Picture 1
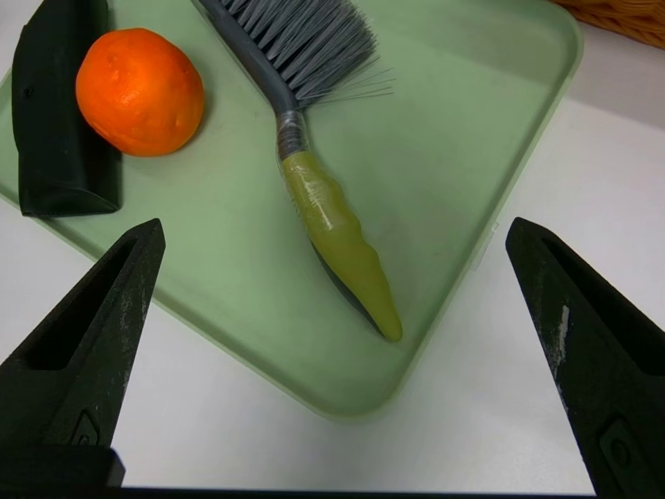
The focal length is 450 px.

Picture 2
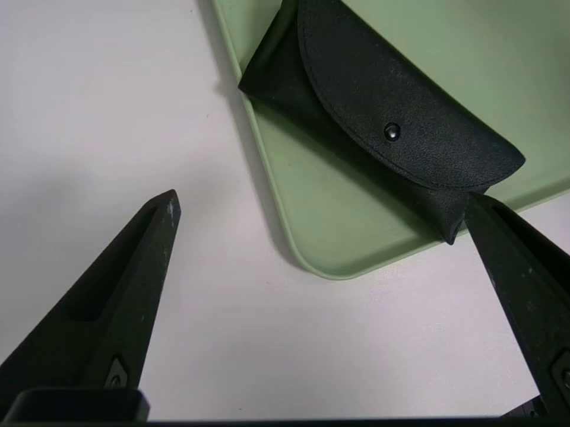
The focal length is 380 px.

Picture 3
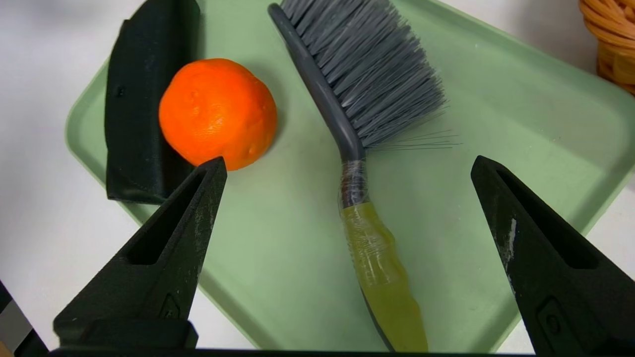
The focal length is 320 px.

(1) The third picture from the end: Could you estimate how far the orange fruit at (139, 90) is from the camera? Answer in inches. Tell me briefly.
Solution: Estimated at 9.6 inches.
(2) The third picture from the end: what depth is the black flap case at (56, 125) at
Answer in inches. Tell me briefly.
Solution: About 11.1 inches from the camera.
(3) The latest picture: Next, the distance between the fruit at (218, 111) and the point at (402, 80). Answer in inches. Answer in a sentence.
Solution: They're about 4.4 inches apart.
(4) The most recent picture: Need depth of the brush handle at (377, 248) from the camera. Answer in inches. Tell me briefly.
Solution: Somewhere near 7.5 inches.
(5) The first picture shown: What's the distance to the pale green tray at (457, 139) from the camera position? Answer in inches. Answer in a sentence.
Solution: That's 10.7 inches.
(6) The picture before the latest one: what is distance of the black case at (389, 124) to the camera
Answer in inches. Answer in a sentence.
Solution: It's roughly 8.2 inches from the lens.
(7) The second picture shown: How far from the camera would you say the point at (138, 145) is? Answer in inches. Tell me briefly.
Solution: Around 8.6 inches.
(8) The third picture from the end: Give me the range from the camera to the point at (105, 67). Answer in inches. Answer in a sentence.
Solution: Its depth is about 9.5 inches.
